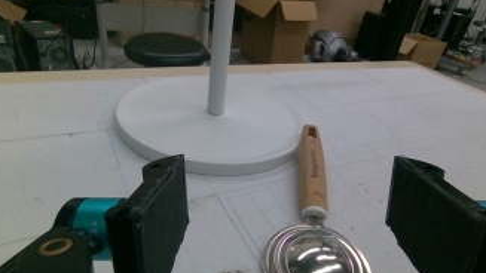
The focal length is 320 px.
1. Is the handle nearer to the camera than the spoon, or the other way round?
spoon
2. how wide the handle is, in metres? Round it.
0.02
